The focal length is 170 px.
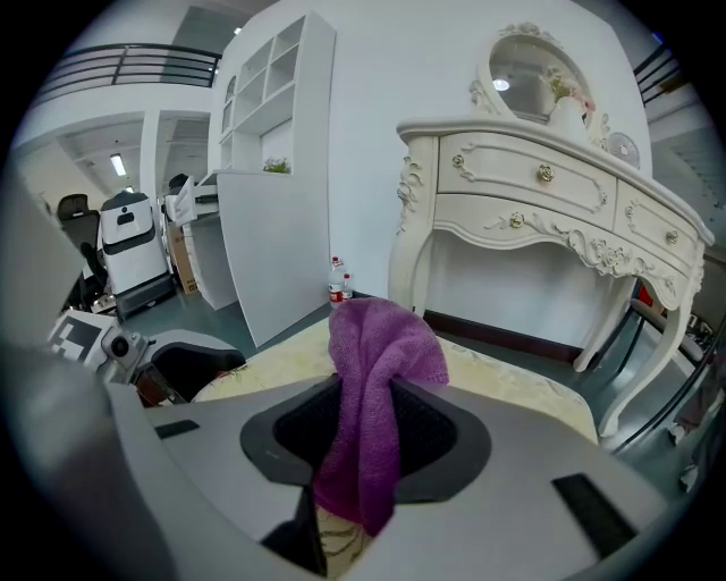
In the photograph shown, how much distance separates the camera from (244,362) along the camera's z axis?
0.141 m

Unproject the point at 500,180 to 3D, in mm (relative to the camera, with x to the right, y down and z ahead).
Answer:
(240, -197, 226)

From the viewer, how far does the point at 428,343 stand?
115 mm

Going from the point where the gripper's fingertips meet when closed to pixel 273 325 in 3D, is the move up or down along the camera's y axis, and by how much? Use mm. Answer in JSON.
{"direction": "down", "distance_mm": 116}

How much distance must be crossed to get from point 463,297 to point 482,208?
0.587 m

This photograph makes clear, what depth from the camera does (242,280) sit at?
24.25 inches

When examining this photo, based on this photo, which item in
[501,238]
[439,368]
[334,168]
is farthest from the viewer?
[334,168]

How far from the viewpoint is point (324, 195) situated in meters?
0.882

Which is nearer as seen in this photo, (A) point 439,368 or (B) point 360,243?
(A) point 439,368

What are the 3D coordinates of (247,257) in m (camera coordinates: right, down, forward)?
(-0.482, -0.143, 0.615)

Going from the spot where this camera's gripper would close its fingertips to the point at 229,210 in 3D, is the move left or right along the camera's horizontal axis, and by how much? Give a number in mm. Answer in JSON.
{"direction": "left", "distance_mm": 494}

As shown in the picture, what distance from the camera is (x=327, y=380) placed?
0.095 metres

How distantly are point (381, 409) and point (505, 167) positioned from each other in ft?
1.295

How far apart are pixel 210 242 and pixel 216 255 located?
0.102 metres

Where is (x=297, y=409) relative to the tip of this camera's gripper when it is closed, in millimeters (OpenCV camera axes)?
(-23, -2, -43)

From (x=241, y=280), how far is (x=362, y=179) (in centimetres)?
74.1

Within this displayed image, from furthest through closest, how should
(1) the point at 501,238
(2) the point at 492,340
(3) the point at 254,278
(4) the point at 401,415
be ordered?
(2) the point at 492,340, (3) the point at 254,278, (1) the point at 501,238, (4) the point at 401,415

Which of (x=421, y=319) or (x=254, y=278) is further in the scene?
(x=254, y=278)

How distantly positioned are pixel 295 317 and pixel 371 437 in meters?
0.921

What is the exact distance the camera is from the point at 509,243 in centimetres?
26.0

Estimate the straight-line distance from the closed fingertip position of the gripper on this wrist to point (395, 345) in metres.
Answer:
0.032

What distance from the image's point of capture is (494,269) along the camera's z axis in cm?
64.6

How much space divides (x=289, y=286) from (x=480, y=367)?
86.6 cm

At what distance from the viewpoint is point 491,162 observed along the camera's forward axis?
22.0 cm

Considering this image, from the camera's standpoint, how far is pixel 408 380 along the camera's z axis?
0.096m

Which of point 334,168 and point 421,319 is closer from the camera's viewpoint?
point 421,319

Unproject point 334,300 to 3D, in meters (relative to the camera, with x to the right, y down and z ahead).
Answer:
(-0.197, 0.052, 1.053)
